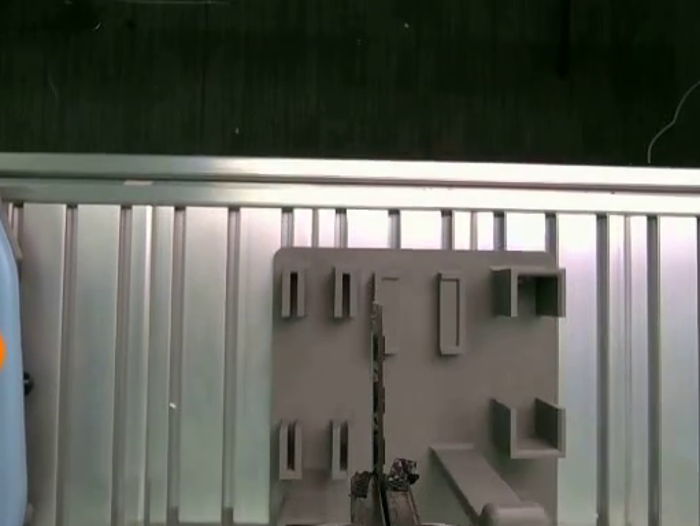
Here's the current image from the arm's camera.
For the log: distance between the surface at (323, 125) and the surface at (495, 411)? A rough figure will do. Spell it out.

ninety-five centimetres

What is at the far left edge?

a light blue object with an orange spot

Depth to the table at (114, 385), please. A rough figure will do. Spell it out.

thirty-nine centimetres

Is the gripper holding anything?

it can't be clearly seen

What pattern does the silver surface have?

parallel grooves

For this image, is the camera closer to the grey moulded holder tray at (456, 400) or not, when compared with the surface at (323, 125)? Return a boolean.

true

